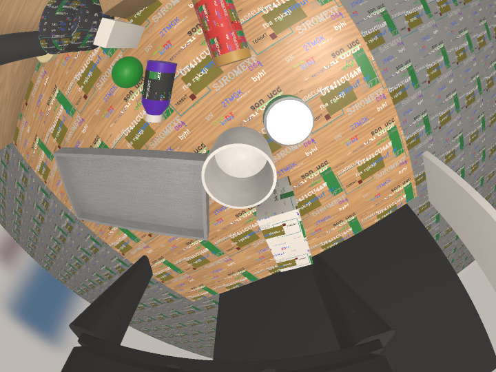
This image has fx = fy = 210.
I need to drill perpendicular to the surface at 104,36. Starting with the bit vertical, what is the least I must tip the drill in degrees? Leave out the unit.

1

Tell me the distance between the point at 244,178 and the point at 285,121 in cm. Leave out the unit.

14.5

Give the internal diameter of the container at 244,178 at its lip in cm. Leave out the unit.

10.6

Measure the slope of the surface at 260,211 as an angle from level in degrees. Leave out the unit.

90

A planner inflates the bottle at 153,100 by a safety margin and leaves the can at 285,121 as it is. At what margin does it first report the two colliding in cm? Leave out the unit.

15.9

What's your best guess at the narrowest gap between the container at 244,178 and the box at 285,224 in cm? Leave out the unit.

1.8

